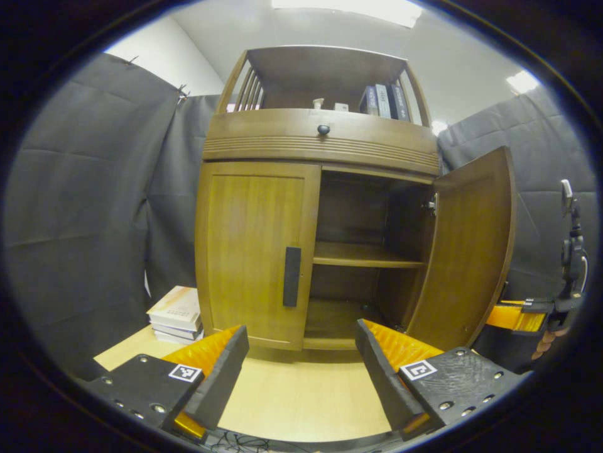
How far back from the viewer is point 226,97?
468 mm

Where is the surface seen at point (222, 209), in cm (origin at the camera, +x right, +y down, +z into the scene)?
(-18.4, -4.6, 44.2)

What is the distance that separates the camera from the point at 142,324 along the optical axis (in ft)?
2.254

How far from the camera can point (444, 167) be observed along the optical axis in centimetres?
118.1

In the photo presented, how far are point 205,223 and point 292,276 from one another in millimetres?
252

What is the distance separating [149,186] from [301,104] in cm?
91.4

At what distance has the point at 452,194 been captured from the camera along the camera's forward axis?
329 millimetres

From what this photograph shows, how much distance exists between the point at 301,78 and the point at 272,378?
49.60 inches

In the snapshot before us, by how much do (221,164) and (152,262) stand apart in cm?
84.6

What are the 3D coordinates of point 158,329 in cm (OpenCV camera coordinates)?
(-51.6, 42.0, 49.6)

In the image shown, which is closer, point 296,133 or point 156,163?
point 296,133

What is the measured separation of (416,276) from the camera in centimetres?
46.0

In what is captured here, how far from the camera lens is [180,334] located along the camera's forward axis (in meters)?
0.506

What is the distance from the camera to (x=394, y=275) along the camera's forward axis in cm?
62.3

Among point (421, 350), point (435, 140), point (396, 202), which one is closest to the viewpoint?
point (421, 350)

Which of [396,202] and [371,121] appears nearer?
[371,121]

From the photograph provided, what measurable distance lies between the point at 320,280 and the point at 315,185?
54.0 cm

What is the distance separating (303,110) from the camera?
0.416 m

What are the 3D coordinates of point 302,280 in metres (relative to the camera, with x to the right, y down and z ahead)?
(0.002, 0.138, 0.439)

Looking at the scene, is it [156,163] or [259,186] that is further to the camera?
[156,163]

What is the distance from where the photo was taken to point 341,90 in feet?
2.287

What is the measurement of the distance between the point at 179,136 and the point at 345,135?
41.87 inches

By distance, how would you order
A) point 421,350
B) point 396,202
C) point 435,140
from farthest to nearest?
point 396,202 > point 435,140 > point 421,350
